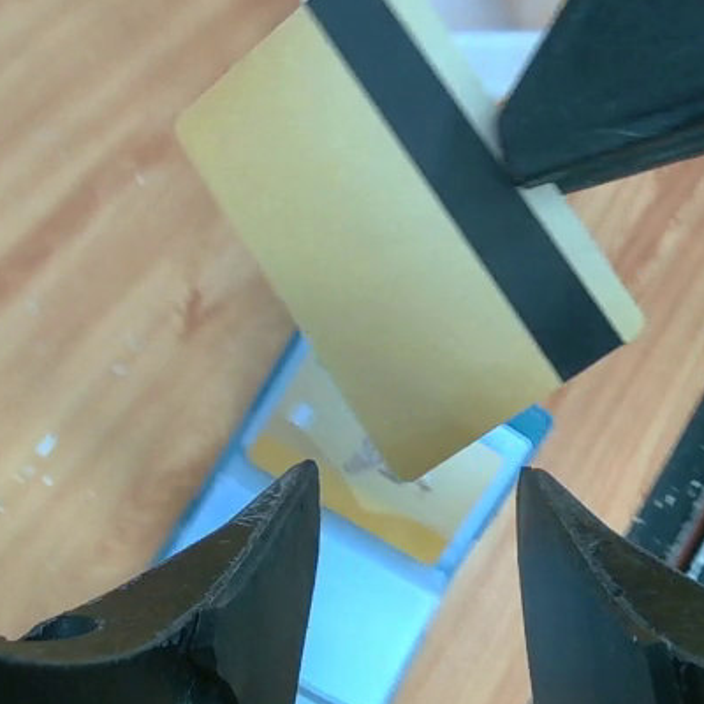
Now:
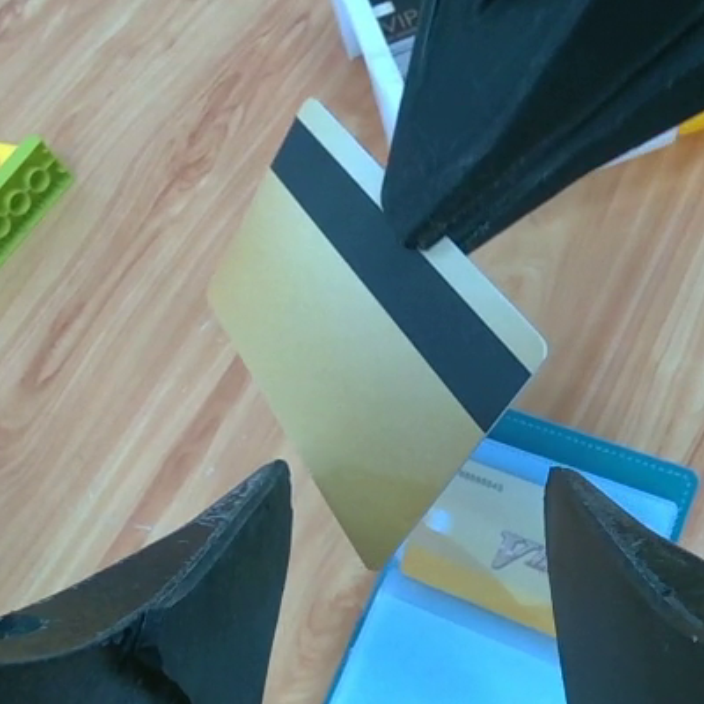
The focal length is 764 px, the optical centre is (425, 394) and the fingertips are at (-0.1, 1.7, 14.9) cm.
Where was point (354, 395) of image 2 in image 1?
[405, 308]
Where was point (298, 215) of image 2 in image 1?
[344, 84]
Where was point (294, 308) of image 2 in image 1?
[330, 190]
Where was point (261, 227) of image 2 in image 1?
[281, 77]
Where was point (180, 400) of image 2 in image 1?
[1, 216]
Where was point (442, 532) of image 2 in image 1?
[300, 426]
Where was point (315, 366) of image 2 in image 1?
[353, 264]
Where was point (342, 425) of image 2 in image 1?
[383, 336]
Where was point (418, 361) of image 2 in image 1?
[495, 295]
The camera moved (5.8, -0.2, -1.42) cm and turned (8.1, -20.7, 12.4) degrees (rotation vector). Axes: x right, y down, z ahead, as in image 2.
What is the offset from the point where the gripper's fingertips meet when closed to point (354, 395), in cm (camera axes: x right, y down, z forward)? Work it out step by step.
Match in image 1: (405, 308)
Lens distortion: small
With the camera's turn undone = (405, 308) rotated by (-8.1, 20.7, -12.4) degrees = (681, 390)
Disparity in x = 681 - 354 = 327 px
Pixels from centre = 681 - 425 = 256 px
Depth = (focal length * move right - pixels from centre * move ahead) / disparity = (764 * 5.8 - 256 * (-1.42)) / 327 = (4431.2 - (-363.52)) / 327 = 4794.72 / 327 = 14.7 cm
Right of the camera = (x - centre x) * depth / focal length = (354 - 425) * 14.7 / 764 = -1.4 cm
Down from the camera = (y - centre y) * depth / focal length = (395 - 394) * 14.7 / 764 = 0.0 cm
From the fingertips = (right, down, depth) - fingertips = (-1.4, 0.0, 14.7) - (-0.1, 1.7, 14.9) = (-1.3, -1.7, -0.2) cm
Between the fingers? maybe
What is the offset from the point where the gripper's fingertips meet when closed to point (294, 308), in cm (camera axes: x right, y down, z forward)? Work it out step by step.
Match in image 1: (330, 190)
Lens distortion: small
With the camera's turn undone = (330, 190) rotated by (-8.1, 20.7, -12.4) degrees = (577, 296)
Disparity in x = 577 - 294 = 283 px
Pixels from centre = 577 - 425 = 152 px
Depth = (focal length * move right - pixels from centre * move ahead) / disparity = (764 * 5.8 - 152 * (-1.42)) / 283 = (4431.2 - (-215.84)) / 283 = 4647.04 / 283 = 16.4 cm
Right of the camera = (x - centre x) * depth / focal length = (294 - 425) * 16.4 / 764 = -2.8 cm
Down from the camera = (y - centre y) * depth / focal length = (308 - 394) * 16.4 / 764 = -1.8 cm
From the fingertips = (right, down, depth) - fingertips = (-2.8, -1.8, 16.4) - (-0.1, 1.7, 14.9) = (-2.7, -3.5, 1.5) cm
Between the fingers? no
